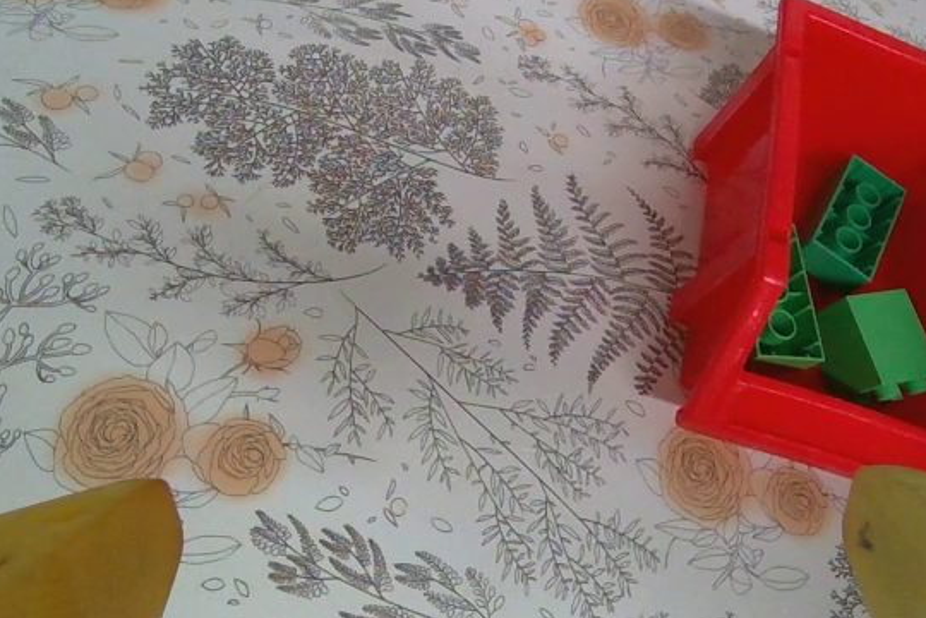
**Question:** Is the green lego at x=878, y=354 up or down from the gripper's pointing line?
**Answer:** down

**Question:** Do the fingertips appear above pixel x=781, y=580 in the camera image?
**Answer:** yes

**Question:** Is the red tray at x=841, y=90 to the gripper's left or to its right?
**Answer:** right

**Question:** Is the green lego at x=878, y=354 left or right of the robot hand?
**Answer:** right

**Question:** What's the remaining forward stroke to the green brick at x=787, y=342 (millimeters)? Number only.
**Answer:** 170

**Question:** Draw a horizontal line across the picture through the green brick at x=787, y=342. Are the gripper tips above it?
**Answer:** no

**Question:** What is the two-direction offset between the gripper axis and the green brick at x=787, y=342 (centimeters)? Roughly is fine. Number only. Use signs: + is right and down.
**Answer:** (12, 8)

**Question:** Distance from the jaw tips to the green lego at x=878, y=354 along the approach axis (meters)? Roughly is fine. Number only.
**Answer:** 0.16

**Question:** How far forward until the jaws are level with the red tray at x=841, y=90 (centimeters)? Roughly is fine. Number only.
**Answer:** 24

